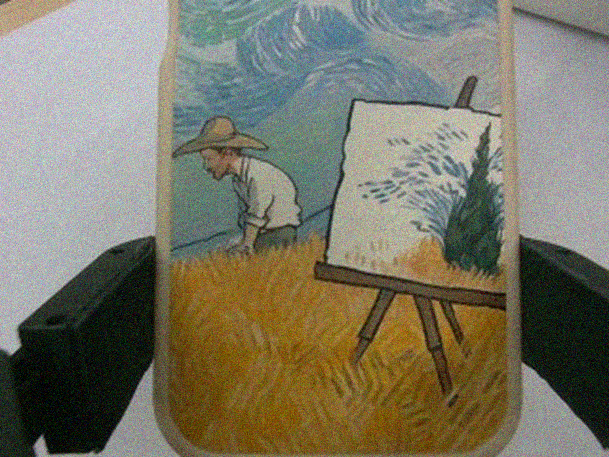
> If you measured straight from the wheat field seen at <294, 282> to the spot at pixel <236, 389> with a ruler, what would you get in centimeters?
2.4
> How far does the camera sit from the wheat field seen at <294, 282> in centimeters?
8.1
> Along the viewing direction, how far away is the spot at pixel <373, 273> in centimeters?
8.1
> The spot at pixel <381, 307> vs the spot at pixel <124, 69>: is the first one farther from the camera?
nope
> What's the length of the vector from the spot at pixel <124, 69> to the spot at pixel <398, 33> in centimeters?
25.0
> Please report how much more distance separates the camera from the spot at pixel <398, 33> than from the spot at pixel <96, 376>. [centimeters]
2.2
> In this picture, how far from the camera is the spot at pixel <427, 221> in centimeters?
8.2
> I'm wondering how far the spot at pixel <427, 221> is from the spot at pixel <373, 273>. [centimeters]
1.5
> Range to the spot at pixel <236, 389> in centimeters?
8.0
